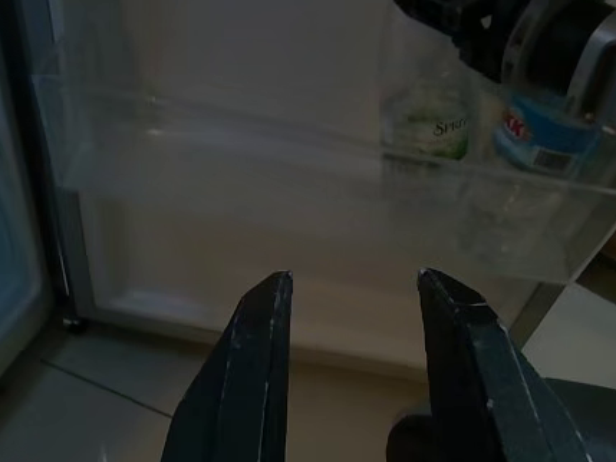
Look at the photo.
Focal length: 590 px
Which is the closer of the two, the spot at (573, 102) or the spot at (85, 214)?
The spot at (573, 102).

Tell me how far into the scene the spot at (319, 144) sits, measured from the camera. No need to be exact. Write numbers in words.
Nineteen inches.

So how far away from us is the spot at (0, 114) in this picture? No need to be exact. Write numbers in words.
Twenty inches.

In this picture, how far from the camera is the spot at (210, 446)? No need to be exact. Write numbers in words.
Three inches.

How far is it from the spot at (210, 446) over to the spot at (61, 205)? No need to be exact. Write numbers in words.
Twenty-three inches.

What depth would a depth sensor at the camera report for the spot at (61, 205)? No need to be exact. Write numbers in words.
Twenty-four inches.

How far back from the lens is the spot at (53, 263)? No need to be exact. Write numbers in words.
Twenty-seven inches.

